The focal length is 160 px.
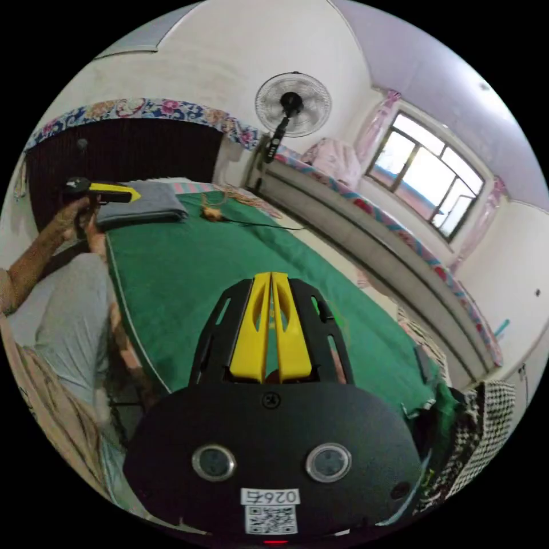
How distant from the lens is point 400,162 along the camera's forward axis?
202.8 centimetres

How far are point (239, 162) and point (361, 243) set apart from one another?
1.40 metres

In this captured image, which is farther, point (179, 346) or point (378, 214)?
point (378, 214)

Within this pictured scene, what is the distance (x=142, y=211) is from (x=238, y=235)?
0.44 metres

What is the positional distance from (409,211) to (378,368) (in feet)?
10.57

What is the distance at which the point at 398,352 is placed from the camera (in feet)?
1.76

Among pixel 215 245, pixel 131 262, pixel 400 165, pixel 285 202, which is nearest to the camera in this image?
pixel 131 262

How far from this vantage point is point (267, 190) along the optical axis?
151.7cm

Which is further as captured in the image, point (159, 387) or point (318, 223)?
point (318, 223)

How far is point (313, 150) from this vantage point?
1.87 meters

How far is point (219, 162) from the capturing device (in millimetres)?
1094

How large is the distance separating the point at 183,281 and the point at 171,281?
0.126 feet

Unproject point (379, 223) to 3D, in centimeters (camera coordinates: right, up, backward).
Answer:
(81.7, 43.4, -107.3)

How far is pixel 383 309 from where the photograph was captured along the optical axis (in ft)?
2.36

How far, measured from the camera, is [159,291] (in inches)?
14.80

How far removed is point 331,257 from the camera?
905 mm

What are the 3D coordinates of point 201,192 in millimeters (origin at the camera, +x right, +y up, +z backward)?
(-486, 558, -893)

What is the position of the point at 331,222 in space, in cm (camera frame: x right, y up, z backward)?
(49.0, 48.6, -130.7)

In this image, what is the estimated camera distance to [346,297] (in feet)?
2.17

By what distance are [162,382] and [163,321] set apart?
0.482 feet

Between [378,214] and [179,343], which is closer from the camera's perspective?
[179,343]

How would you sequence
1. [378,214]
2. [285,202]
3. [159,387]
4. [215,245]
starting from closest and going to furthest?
[159,387] < [215,245] < [378,214] < [285,202]

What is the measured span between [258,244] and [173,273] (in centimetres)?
39.6
